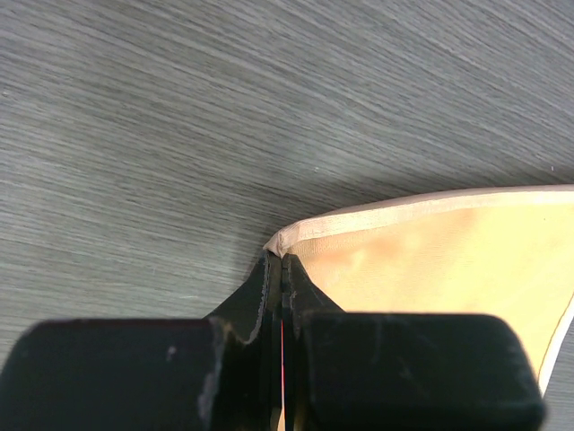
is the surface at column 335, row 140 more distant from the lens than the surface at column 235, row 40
Yes.
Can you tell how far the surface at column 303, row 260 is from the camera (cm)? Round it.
Approximately 18 centimetres.
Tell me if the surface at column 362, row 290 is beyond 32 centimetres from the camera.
No.
